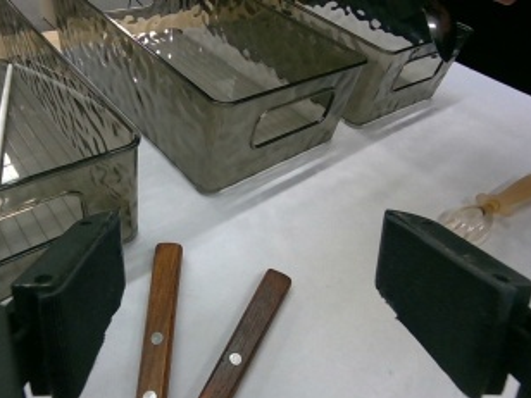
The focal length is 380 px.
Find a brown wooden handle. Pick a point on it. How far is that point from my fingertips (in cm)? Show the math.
Where the fingertips would meet: at (253, 232), depth ≈ 11.4 cm
Brown wooden handle: at (152, 386), depth ≈ 16.9 cm
Forward = object depth − fingertip depth = 16.9 − 11.4 = 5.5 cm
Right of the fingertips ≈ -4.1 cm
Down from the fingertips ≈ 7.4 cm
Total distance = √(forward² + right² + down²) = √(5.5² + (-4.1)² + 7.4²) = 10.1 cm
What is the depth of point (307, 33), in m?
0.32
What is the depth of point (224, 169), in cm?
26.1
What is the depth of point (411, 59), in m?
0.34
